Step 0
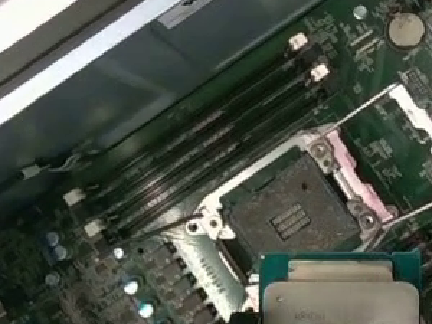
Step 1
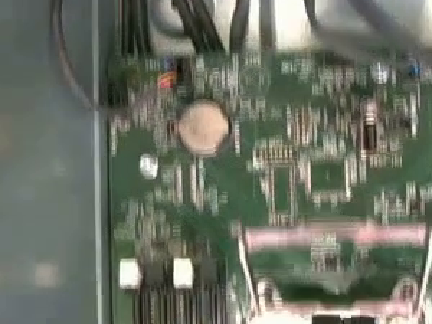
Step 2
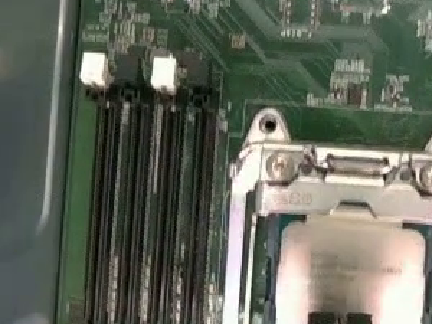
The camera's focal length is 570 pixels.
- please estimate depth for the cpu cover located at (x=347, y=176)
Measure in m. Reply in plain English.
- The depth of the cpu cover located at (x=347, y=176) is 0.167 m.
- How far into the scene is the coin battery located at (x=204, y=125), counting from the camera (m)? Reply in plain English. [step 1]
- The coin battery located at (x=204, y=125) sits 0.228 m from the camera.
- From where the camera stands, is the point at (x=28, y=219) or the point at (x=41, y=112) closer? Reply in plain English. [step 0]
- Depth-wise, of the point at (x=28, y=219) and the point at (x=41, y=112), the nearer is the point at (x=41, y=112).
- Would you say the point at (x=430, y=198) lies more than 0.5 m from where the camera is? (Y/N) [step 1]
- N.
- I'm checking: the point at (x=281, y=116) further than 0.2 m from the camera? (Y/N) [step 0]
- Y.
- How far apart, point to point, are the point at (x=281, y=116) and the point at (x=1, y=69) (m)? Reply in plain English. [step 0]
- The point at (x=1, y=69) lies at a distance from the point at (x=281, y=116) of about 0.166 m.
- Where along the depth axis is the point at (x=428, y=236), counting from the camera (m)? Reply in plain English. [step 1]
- The range from the camera to the point at (x=428, y=236) is 0.218 m.
